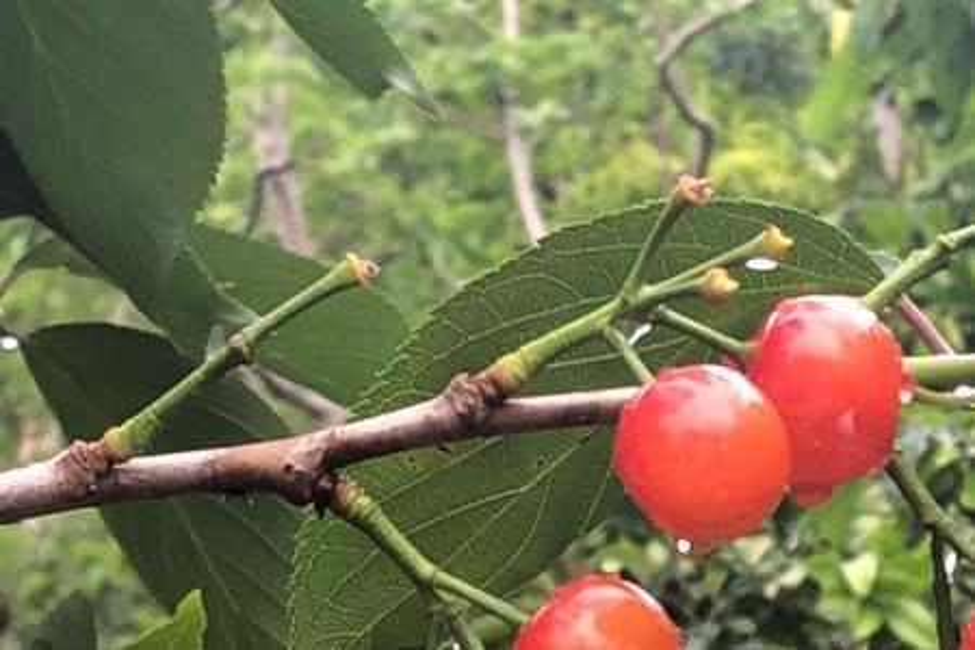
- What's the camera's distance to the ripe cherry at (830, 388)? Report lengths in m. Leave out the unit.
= 0.168
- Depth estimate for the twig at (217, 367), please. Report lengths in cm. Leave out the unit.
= 17.8
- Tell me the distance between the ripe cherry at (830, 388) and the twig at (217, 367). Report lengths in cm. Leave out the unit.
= 3.9
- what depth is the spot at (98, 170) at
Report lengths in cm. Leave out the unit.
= 22.9
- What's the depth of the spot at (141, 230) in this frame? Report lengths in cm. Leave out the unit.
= 23.0
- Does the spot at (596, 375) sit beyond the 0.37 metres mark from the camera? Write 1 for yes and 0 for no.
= 0
